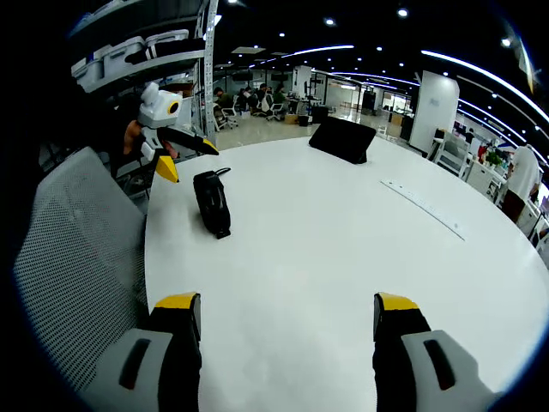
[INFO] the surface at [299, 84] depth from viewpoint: 4.801 metres
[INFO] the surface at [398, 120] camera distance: 4.199 metres
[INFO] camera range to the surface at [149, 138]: 0.226 metres
